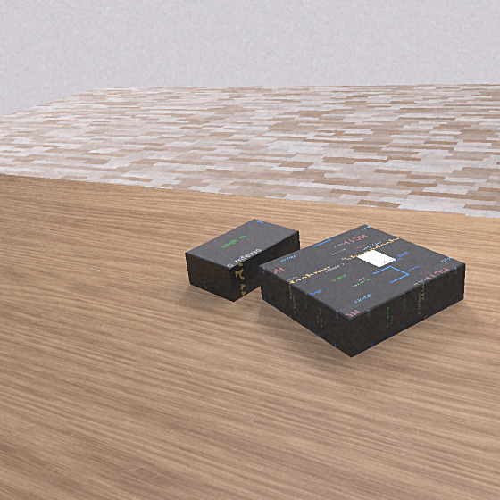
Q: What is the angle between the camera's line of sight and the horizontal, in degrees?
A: around 25°
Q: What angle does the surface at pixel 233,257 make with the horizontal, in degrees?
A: around 0°
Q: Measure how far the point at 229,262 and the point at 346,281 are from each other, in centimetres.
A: around 9.3 cm
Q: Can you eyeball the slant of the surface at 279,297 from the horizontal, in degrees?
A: around 90°
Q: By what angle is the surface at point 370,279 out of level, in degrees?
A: around 0°
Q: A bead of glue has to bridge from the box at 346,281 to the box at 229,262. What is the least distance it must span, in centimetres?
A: around 1.5 cm
